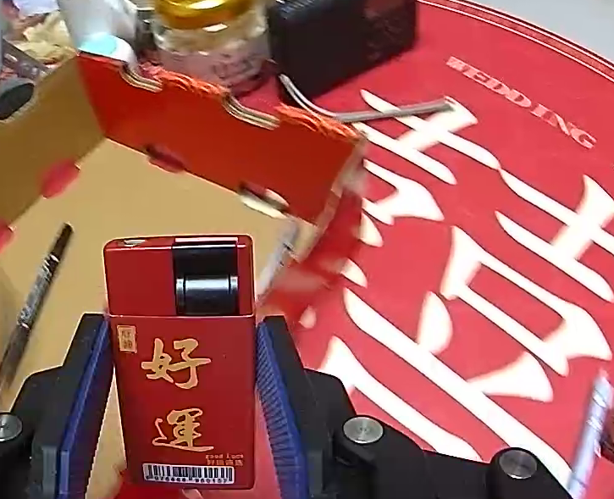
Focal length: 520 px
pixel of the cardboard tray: x=264, y=159
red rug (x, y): x=561, y=210
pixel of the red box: x=185, y=363
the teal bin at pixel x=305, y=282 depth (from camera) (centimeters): not in frame
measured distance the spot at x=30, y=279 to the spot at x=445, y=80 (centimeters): 38.5
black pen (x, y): x=33, y=312
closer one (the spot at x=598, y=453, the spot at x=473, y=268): spot at x=598, y=453
